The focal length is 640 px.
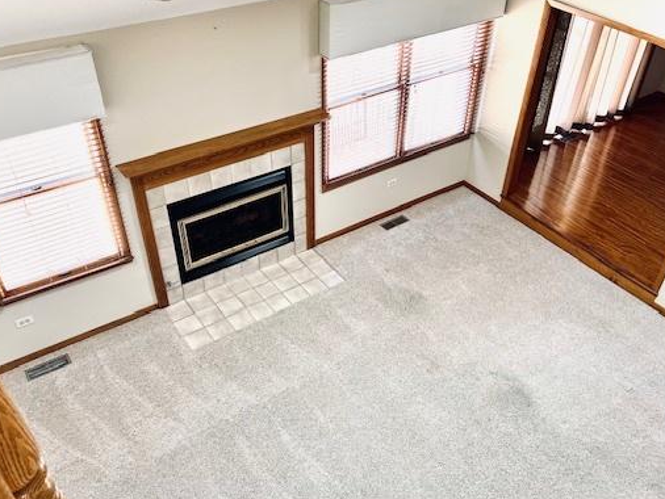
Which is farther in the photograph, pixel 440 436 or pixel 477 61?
pixel 477 61

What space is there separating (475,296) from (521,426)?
140 centimetres

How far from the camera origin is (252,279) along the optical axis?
5.95m

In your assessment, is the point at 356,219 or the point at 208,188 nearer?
the point at 208,188

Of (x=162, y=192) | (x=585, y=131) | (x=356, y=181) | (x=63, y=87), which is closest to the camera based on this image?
(x=63, y=87)

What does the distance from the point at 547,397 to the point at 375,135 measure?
9.25 feet

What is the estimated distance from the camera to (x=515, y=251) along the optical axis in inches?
246

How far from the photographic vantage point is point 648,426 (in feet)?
15.2

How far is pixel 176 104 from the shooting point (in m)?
4.73

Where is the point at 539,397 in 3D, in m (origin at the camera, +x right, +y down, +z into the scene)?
(1.57, 1.12, 4.85)

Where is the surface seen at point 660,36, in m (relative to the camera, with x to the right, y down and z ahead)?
(2.48, -1.62, 4.87)

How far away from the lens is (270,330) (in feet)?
17.8

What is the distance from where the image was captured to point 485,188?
22.8 ft

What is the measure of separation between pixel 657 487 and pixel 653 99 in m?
6.08

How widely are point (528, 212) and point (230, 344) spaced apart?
3351 mm

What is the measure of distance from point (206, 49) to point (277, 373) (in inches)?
97.6

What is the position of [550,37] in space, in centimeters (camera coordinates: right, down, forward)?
(196, -191, 582)

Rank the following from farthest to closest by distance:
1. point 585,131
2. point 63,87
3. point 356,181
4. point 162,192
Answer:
point 585,131
point 356,181
point 162,192
point 63,87

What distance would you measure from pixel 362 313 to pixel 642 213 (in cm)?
323

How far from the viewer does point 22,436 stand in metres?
1.20

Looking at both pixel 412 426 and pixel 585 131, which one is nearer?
pixel 412 426

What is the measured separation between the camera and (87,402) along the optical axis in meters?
4.77

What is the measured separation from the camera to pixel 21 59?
3935 millimetres
